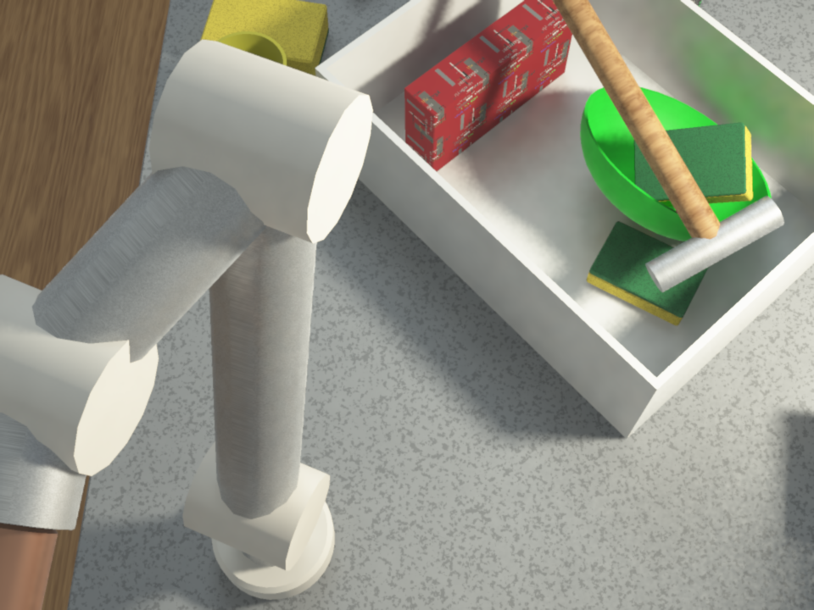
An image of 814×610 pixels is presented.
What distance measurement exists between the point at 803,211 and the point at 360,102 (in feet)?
2.15

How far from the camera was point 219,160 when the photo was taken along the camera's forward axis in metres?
0.48

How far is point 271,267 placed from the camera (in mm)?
534

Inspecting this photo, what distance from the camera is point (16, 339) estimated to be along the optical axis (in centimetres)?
48.8

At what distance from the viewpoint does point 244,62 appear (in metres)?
0.49

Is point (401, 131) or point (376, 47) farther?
point (401, 131)

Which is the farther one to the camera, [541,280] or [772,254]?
[772,254]

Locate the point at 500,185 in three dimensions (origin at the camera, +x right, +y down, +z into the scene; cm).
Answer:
(8.9, -11.4, 102.2)

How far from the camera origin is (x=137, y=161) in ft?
6.61

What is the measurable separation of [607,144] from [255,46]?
13.27 inches

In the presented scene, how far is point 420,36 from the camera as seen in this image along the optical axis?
1.01 m

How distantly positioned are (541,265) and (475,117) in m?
0.15

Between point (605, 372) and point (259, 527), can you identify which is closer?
point (259, 527)

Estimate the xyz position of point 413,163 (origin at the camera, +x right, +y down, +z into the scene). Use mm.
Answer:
(5, -119, 899)

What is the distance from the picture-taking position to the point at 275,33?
1.05 m

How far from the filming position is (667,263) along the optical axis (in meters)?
0.86

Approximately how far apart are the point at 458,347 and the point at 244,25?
386 mm
